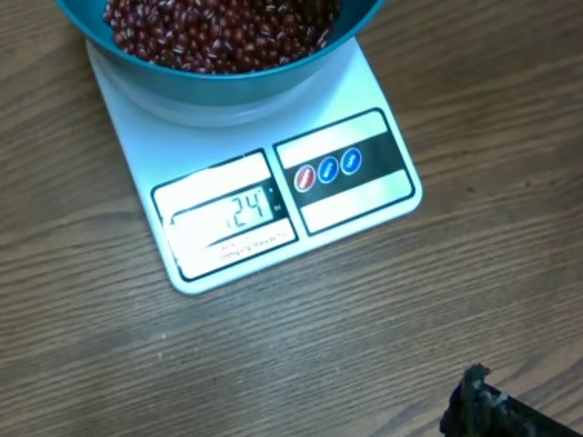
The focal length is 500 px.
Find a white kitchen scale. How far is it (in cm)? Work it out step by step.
Position in the image: (276, 174)
Opposite edges: (133, 174), (375, 83)
Size in the image = √((375 - 133)² + (174 - 83)²) = 259 px
Actual size ≈ 14.9 cm
Distance = focal length × actual size / size in the image = 500 × 14.9 / 259 = 28.8 cm
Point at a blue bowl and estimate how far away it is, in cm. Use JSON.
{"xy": [171, 82], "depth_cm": 21.6}
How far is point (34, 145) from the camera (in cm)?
30.3
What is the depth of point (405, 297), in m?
0.285
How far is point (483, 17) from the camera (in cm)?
32.8
